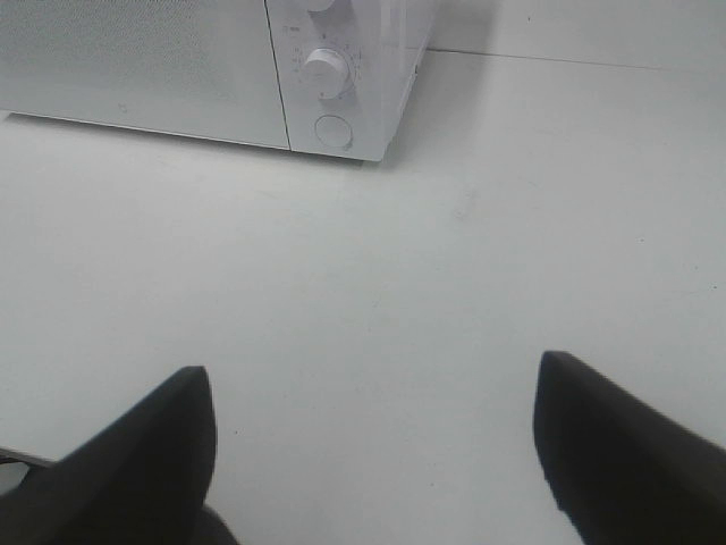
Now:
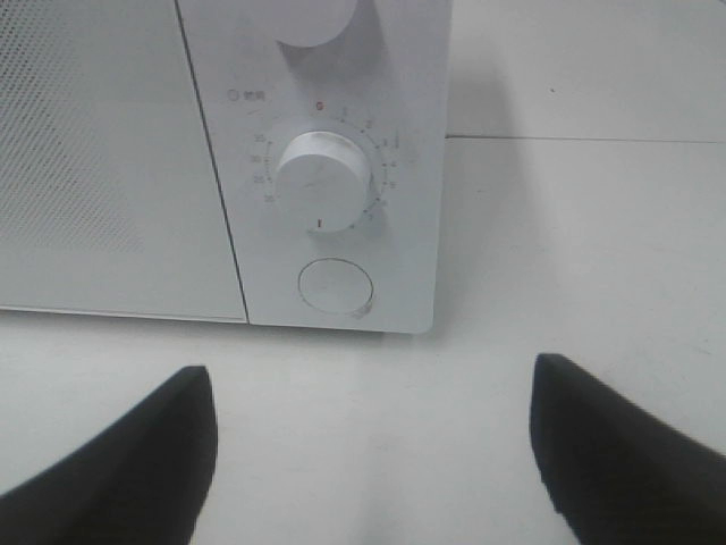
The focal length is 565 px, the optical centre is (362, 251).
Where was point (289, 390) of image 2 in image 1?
[307, 184]
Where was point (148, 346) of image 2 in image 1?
[238, 157]
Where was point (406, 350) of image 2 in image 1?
[372, 173]
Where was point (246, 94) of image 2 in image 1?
[291, 28]
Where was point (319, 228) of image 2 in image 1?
[321, 97]
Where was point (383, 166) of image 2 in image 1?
[354, 68]
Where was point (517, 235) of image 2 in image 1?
[460, 119]
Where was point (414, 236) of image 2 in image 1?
[371, 106]
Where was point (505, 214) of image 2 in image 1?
[458, 105]
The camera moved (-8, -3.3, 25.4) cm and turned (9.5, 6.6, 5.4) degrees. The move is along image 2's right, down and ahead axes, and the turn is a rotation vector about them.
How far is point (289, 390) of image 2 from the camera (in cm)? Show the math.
Same point in image 1: (307, 184)
Lens distortion: small
With the camera's turn undone = (307, 184) rotated by (-9.5, -6.6, -5.4) degrees = (239, 286)
Shift in y = 286 - 390 = -104 px
Pixels from centre = 286 - 251 = 35 px
Depth = (focal length · move down - pixels from centre · move ahead) / shift = (565 · (-3.3) - 35 · 25.4) / (-104) = (-1864.5 - 889) / (-104) = -2753.5 / (-104) = 26.5 cm
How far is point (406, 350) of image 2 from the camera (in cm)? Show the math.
Same point in image 1: (372, 173)
Lens distortion: small
With the camera's turn undone = (372, 173) rotated by (-9.5, -6.6, -5.4) degrees = (304, 269)
Shift in x = 304 - 406 = -102 px
Pixels from centre = 304 - 362 = -58 px
Depth = (focal length · move right - pixels from centre · move ahead) / shift = (565 · (-8) - (-58) · 25.4) / (-102) = (-4520 - (-1473.2)) / (-102) = -3046.8 / (-102) = 29.9 cm
